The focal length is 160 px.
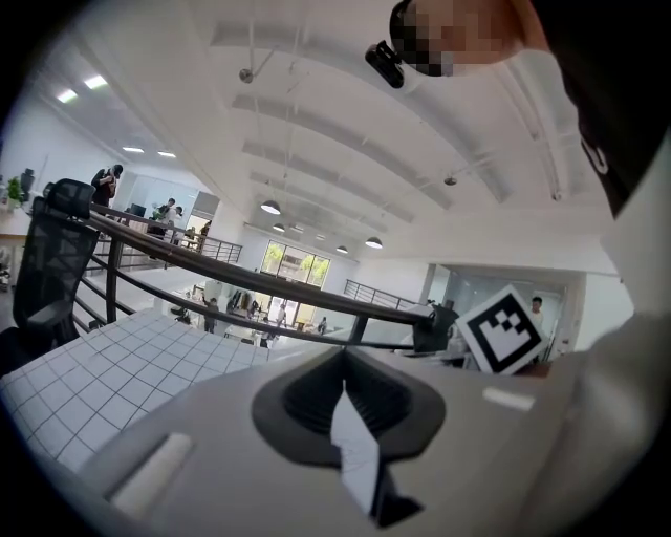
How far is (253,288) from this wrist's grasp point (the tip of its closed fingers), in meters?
0.637

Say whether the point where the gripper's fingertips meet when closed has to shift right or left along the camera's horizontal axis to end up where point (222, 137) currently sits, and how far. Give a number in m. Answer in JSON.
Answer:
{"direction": "left", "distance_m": 2.549}

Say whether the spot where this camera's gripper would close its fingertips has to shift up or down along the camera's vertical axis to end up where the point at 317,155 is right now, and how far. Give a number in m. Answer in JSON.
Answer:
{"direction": "up", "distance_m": 2.846}

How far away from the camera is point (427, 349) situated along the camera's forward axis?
0.701 metres

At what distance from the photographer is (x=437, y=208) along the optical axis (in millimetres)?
3875

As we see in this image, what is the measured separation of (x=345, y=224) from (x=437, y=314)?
6.006m

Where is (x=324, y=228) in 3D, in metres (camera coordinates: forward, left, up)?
(6.591, 0.604, 1.711)

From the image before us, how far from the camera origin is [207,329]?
402.4 centimetres

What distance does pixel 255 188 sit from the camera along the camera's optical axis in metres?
5.171

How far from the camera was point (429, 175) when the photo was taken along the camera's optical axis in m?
2.932

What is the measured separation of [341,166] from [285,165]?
149.2 centimetres

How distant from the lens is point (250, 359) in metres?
0.452

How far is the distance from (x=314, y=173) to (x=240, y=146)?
2.164m

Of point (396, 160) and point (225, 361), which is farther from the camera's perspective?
point (396, 160)

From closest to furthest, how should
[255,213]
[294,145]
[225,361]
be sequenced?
[225,361], [294,145], [255,213]

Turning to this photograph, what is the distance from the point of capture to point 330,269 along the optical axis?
6716 millimetres

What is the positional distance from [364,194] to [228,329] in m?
6.274

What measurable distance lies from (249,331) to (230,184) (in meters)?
4.939

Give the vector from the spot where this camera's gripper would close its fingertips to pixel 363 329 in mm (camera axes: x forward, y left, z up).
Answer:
(688, -122, -273)

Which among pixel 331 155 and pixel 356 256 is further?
pixel 356 256

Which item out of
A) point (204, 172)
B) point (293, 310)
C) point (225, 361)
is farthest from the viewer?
point (293, 310)

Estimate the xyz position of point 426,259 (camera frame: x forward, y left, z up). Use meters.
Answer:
(4.260, -2.546, 0.252)

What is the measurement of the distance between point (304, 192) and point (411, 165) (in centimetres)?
354.9

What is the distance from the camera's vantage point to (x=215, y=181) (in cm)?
301.5

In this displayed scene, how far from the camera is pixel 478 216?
3141 millimetres

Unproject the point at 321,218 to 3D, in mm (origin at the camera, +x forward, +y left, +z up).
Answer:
(6259, 707, 2025)

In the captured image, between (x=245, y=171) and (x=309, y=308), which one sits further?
(x=309, y=308)
